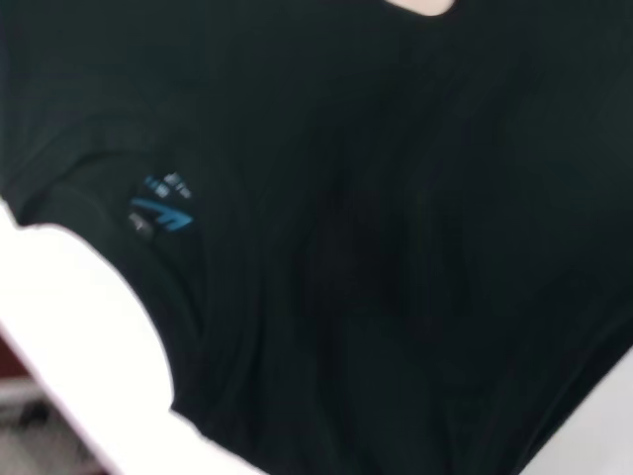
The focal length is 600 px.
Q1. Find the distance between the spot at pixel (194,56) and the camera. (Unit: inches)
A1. 12.1

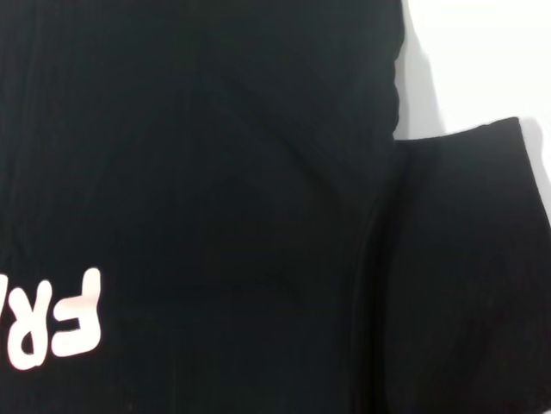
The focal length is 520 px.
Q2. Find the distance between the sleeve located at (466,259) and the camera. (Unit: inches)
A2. 8.7

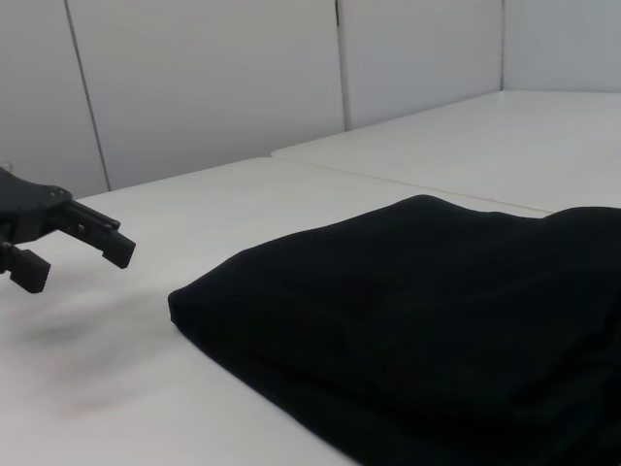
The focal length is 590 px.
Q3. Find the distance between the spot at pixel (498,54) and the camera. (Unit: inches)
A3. 46.7

